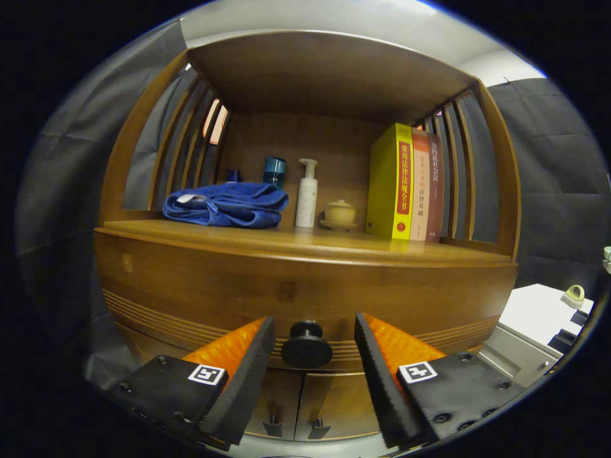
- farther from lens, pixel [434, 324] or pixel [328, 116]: Pixel [328, 116]
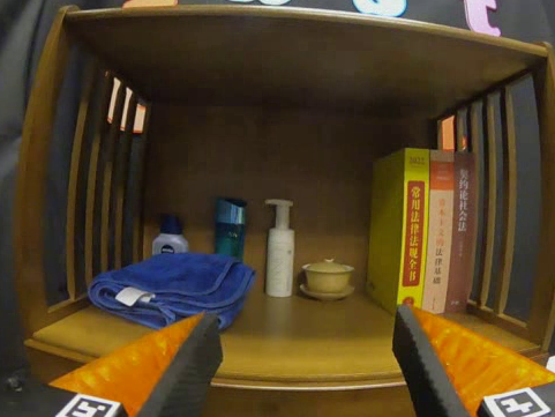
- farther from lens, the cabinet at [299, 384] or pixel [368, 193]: Pixel [368, 193]
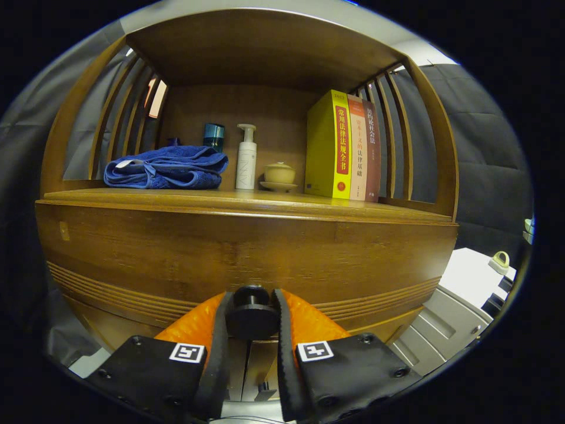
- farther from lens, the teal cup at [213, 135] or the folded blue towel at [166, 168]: The teal cup
